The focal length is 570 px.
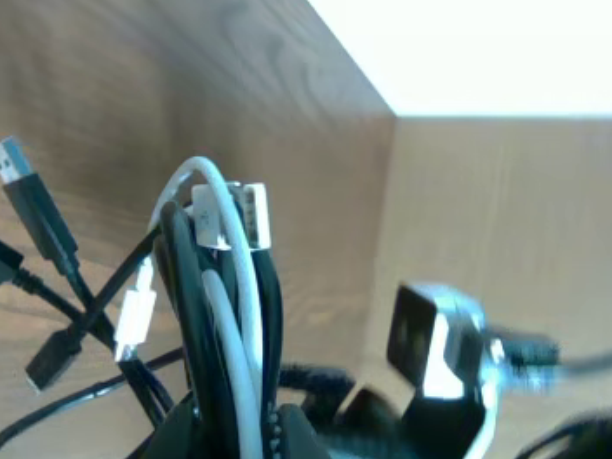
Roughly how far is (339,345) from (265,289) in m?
0.77

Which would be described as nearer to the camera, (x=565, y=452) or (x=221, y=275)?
(x=221, y=275)

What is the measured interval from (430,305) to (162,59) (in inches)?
10.30

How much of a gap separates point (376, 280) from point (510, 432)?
0.960 feet

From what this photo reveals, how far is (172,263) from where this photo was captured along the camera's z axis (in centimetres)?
8.5

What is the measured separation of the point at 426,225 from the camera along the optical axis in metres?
0.93

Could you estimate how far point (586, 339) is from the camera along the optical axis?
825 millimetres

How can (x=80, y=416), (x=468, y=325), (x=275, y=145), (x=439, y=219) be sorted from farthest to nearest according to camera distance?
(x=439, y=219)
(x=275, y=145)
(x=80, y=416)
(x=468, y=325)

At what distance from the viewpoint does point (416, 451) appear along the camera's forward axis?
0.25m

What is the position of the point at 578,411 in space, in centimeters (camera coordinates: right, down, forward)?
(37.2, 25.1, 82.1)

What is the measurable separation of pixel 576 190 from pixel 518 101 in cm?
15.0

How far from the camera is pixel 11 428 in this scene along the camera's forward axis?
28.8cm

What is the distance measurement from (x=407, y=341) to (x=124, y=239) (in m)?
0.21

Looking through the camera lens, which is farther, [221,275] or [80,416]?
[80,416]

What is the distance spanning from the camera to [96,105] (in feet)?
1.12

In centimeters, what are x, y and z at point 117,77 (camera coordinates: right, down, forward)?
(-12.2, -9.8, 35.4)

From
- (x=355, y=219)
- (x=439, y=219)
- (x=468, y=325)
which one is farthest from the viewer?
(x=439, y=219)

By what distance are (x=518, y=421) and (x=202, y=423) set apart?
2.842ft

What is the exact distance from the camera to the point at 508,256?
875mm

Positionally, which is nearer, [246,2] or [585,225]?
[246,2]

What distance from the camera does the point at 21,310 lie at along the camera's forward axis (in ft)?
0.99

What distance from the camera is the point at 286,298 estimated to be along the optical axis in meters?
0.64

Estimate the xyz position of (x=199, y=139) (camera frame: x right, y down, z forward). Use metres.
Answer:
(-0.087, -0.072, 0.449)
